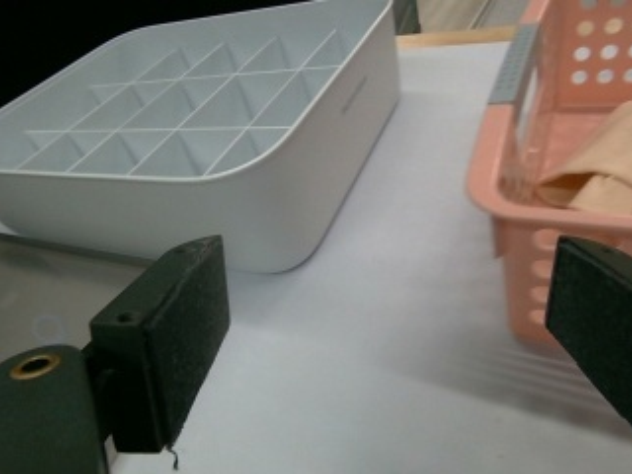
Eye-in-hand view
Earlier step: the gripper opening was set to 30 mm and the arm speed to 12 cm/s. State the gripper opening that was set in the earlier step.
30 mm
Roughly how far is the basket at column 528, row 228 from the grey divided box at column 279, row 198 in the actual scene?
123 millimeters
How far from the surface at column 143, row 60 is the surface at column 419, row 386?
447 millimeters
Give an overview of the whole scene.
Two dark gripper fingers reach in from the lower left and the right edge over a white surface. Behind them, a light grey box split into many compartments is on the left, and a pink basket with holes in its sides is on the right. A beige, cloth-like item lies inside the basket.
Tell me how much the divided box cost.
I can't tell the price of the divided box from this photo.
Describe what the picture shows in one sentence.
A light grey divided box and a pink basket holding a beige cloth-like item sit on a white surface, with dark gripper fingers in the foreground.
